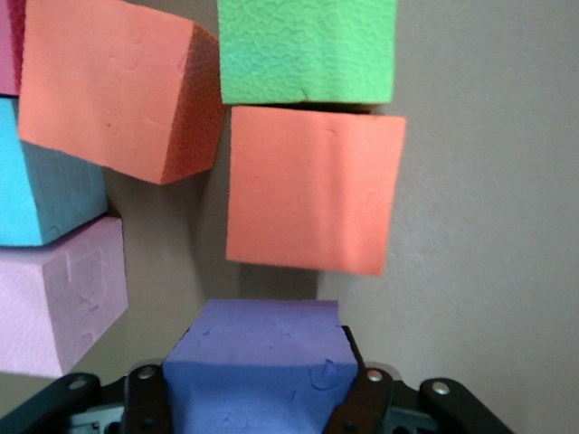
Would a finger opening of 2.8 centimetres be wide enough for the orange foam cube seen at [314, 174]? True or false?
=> false
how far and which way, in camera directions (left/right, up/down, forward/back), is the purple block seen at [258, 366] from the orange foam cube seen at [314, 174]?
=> left by 1.9 centimetres, down by 6.4 centimetres, back by 1.2 centimetres
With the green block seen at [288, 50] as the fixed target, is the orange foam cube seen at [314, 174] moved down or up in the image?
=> up
